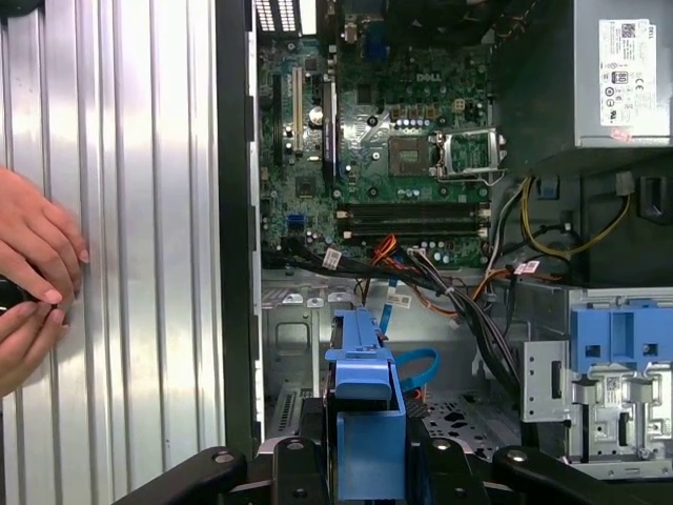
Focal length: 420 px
[request] How far away from the viewer does point (x=97, y=386) sit?
[reply] 18.0 inches
[request] Camera distance of point (x=149, y=55)?
[reply] 17.8 inches
[request] Where along the depth axis is point (x=289, y=44), counting from the camera?
[reply] 17.2 inches
[request] Between point (x=289, y=245) and point (x=97, y=386), how far is it?
[reply] 10.8 inches
